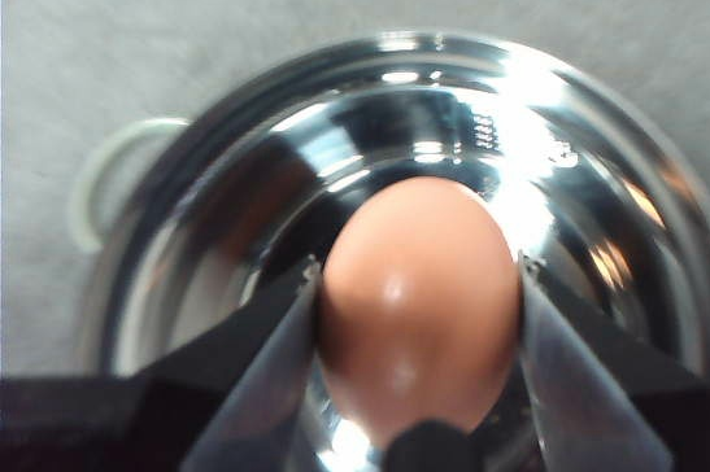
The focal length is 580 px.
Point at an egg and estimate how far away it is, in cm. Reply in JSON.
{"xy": [419, 302], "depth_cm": 10.7}
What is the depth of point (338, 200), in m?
0.282
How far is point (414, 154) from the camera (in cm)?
27.4
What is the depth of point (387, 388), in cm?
10.5
